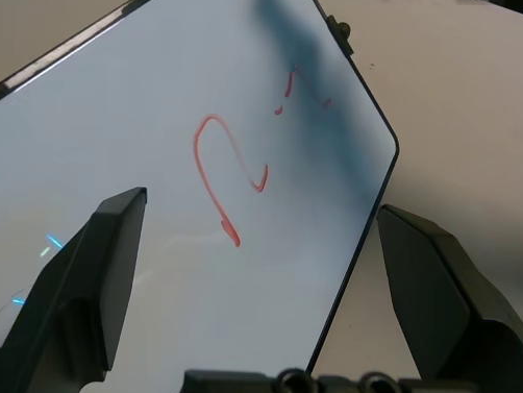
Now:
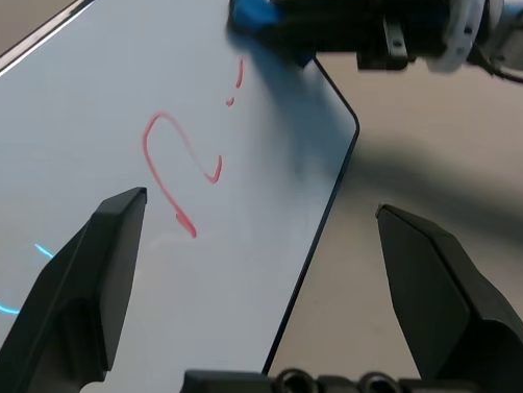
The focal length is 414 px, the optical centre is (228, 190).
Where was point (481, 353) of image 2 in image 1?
on the gripper
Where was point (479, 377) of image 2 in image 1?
on the gripper
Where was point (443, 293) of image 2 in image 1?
on the gripper
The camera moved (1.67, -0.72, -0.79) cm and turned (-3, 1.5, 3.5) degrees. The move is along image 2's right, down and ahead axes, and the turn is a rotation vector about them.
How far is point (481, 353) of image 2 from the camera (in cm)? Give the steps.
Same point in image 1: it moves with the camera, so can't triangulate
Depth by eye ≈ 8.0 cm
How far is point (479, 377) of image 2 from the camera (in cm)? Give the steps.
Same point in image 1: it moves with the camera, so can't triangulate
Depth by eye ≈ 8.1 cm
